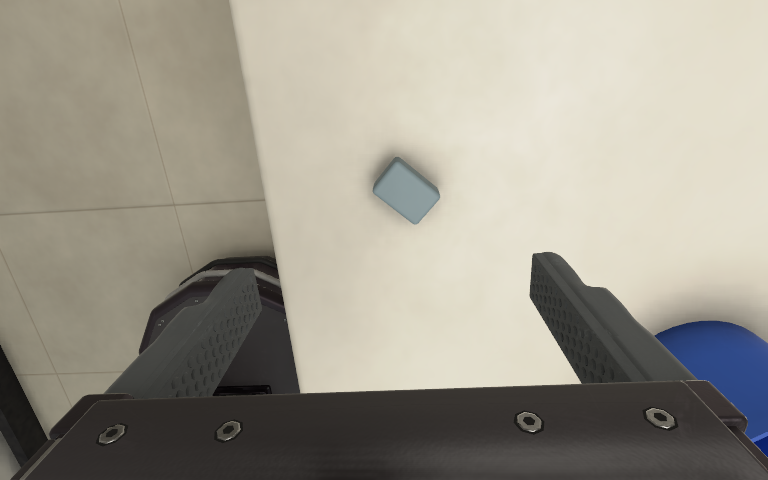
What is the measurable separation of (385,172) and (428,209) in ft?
0.157

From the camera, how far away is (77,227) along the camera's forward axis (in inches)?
48.04

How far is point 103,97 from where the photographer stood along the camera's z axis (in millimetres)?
1076

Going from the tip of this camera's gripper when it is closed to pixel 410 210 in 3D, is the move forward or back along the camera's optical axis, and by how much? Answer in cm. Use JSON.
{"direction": "forward", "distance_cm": 17.7}

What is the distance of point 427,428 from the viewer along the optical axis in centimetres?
6.6

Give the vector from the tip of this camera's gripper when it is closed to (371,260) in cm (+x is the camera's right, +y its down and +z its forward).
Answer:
(-1.5, 0.3, 22.6)

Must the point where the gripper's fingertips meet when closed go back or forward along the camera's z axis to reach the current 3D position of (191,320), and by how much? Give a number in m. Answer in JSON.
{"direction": "back", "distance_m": 0.037}

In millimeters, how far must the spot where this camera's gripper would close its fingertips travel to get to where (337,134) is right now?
217

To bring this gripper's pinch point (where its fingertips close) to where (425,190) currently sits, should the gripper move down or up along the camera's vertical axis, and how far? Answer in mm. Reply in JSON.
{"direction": "up", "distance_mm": 58}

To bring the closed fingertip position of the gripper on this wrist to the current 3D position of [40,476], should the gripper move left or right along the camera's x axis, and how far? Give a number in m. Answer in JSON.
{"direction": "left", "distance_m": 0.057}

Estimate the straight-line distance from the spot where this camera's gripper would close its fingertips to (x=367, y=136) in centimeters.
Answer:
21.2

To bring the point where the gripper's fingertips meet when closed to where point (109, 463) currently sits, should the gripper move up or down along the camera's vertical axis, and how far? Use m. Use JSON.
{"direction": "down", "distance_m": 0.019}

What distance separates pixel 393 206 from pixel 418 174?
35 millimetres

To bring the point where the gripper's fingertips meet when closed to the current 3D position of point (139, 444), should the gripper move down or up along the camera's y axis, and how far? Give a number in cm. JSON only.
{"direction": "down", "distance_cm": 1.7}

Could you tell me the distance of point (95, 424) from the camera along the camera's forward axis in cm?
7.2

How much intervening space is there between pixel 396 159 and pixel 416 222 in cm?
5.6

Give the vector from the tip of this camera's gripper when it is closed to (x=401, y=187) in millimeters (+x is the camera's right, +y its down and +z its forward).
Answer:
(11, -61, 170)

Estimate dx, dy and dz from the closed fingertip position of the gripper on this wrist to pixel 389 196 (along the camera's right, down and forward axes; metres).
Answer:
(0.001, -0.054, 0.173)

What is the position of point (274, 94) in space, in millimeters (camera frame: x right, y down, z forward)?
(-92, -122, 336)

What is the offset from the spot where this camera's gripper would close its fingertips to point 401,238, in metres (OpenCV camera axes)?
(0.013, -0.019, 0.217)
